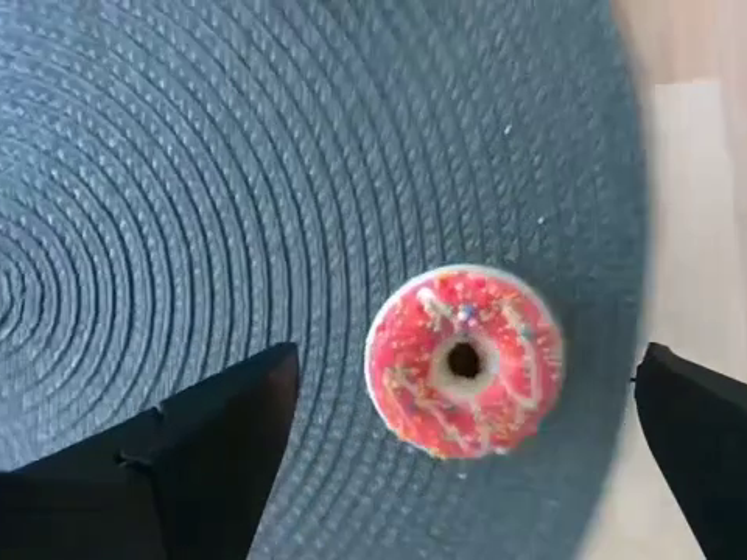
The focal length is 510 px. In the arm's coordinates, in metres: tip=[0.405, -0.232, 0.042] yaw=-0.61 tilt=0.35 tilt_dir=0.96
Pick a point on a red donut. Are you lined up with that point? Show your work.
Red donut: at (462, 361)
Spot straight below the gripper: (472, 366)
Offset right in the image ≈ -0.002 m
Offset up in the image ≈ 0.001 m
Image right, in the arm's axes = (cos(yaw), sin(yaw)) = (cos(-0.61), sin(-0.61)) = (0.820, -0.573)
Image up, in the arm's axes = (-sin(yaw), cos(yaw)) = (0.573, 0.820)
Move = offset right * image right + offset up * image up = -0.002 * (0.820, -0.573) + 0.001 * (0.573, 0.820) = (-0.001, 0.002) m
Target = tip + move = (0.405, -0.232) + (-0.001, 0.002) = (0.404, -0.230) m
Length of the move = sqrt((-0.001)^2 + 0.002^2) = 0.002 m
Lined up (within 0.02 m)? 0.002 < 0.02, so yes
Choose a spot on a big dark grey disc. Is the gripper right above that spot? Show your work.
Big dark grey disc: at (161, 203)
Spot straight below the gripper: (472, 366)
Offset right in the image ≈ -0.084 m
Offset up in the image ≈ 0.041 m
Image right, in the arm's axes = (cos(yaw), sin(yaw)) = (cos(-0.61), sin(-0.61)) = (0.820, -0.573)
Image up, in the arm's axes = (-sin(yaw), cos(yaw)) = (0.573, 0.820)
Move = offset right * image right + offset up * image up = -0.084 * (0.820, -0.573) + 0.041 * (0.573, 0.820) = (-0.045, 0.082) m
Target = tip + move = (0.405, -0.232) + (-0.045, 0.082) = (0.360, -0.150) m
Length of the move = sqrt((-0.045)^2 + 0.082^2) = 0.094 m
Lined up (within 0.02 m)? 0.094 >= 0.02, so no
